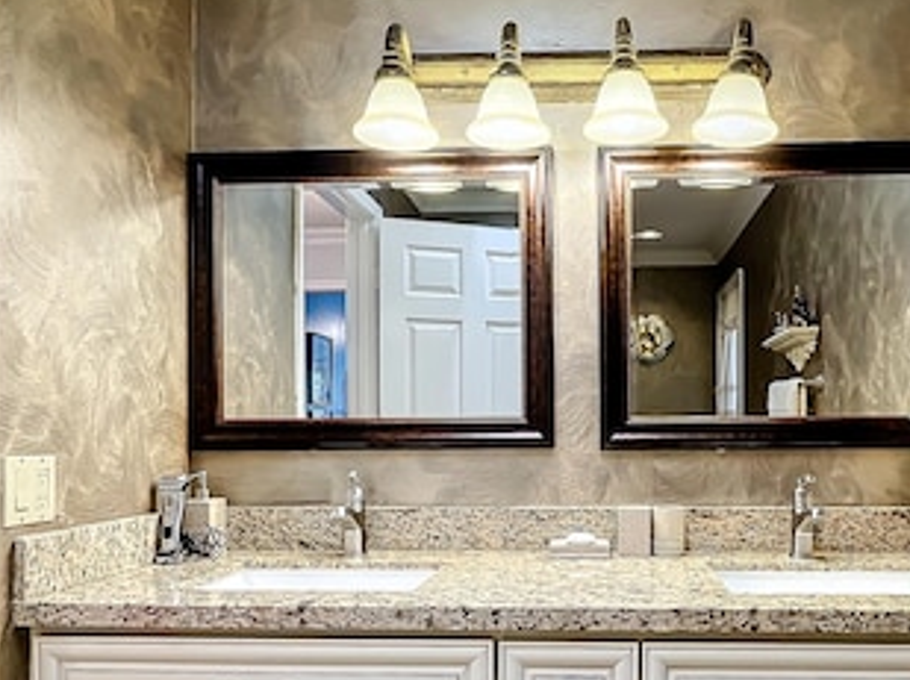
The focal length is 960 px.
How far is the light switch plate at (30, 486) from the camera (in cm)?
159.4
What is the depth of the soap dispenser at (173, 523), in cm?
202.9
